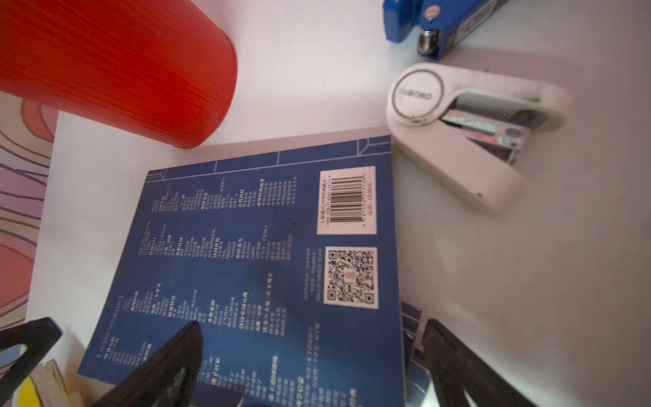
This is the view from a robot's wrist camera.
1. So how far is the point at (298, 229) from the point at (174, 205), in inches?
Estimated: 4 in.
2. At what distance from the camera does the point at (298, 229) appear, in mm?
Approximately 123 mm.
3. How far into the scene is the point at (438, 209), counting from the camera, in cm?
Maybe 12 cm.
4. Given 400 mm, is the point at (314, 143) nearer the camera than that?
Yes.
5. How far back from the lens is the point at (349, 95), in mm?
Maybe 145 mm.
